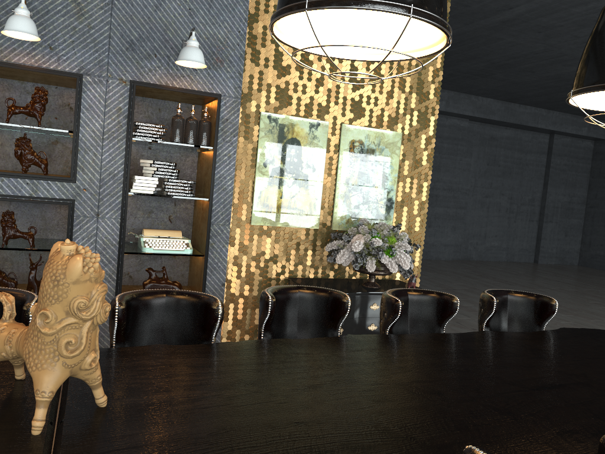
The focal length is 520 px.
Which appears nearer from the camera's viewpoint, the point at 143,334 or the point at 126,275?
the point at 143,334

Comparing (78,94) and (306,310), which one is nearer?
(306,310)

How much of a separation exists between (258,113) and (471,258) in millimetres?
11230

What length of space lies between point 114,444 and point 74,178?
3191 millimetres

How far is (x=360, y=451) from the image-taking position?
4.86 feet

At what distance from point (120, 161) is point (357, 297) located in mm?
2363

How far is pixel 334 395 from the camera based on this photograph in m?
1.86

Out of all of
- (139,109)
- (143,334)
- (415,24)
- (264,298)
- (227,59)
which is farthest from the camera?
(139,109)

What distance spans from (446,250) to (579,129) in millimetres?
5258

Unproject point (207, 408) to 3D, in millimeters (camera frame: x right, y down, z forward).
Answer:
(-303, 592, 1665)

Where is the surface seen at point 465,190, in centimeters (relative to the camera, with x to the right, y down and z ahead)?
(447, -87, 1439)

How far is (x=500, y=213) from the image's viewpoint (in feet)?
49.0

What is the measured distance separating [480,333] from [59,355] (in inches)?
88.4

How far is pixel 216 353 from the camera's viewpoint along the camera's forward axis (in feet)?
7.19

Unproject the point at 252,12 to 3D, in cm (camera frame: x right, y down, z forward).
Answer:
(-46, -193, 483)

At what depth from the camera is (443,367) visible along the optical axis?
7.51ft

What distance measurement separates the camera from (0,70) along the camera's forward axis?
4.02 m

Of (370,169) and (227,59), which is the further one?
(370,169)

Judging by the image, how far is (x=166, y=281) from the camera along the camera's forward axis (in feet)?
14.8

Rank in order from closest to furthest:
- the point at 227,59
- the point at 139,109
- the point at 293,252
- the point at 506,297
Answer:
1. the point at 506,297
2. the point at 227,59
3. the point at 139,109
4. the point at 293,252

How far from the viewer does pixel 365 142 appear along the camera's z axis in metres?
5.38

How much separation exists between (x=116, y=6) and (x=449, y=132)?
11.1 meters

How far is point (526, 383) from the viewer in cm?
218
